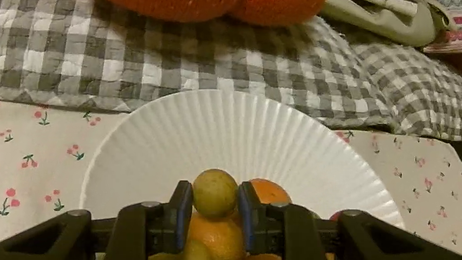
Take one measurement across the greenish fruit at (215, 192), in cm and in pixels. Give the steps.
Actual size ≈ 2.4 cm
Opposite edges: (215, 169), (215, 218)
Apparent size = 218 − 169 = 49 px
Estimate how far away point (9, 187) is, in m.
0.176
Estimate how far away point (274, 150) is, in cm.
25.2
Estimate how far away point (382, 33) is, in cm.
49.0
